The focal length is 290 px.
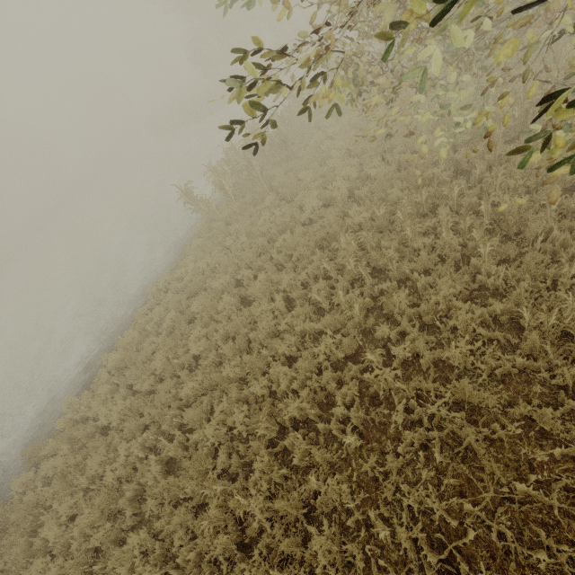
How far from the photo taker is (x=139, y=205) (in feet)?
72.8

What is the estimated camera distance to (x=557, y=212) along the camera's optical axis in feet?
17.5

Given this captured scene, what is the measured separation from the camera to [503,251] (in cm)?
534

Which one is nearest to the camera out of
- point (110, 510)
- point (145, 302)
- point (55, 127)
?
point (110, 510)

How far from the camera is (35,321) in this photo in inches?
717

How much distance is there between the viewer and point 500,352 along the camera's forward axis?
431 centimetres

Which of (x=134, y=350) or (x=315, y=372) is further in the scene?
(x=134, y=350)

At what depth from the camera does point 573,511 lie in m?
3.34

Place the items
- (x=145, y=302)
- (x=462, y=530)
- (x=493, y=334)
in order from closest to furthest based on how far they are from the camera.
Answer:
(x=462, y=530), (x=493, y=334), (x=145, y=302)

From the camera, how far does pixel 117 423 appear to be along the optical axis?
25.6 feet

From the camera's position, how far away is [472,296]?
527cm

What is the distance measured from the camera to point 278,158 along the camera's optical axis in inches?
489

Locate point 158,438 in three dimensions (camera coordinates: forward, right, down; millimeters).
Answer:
(6578, -2950, 3464)

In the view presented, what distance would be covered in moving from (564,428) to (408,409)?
6.38 feet

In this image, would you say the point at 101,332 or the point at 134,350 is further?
the point at 101,332

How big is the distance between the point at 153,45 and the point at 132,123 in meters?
15.9

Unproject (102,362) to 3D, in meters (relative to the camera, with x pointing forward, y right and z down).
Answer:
(10.18, -6.54, 2.66)

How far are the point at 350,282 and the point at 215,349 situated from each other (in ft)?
13.2

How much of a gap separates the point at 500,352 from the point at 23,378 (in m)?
18.6

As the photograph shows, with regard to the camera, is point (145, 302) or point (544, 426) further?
point (145, 302)
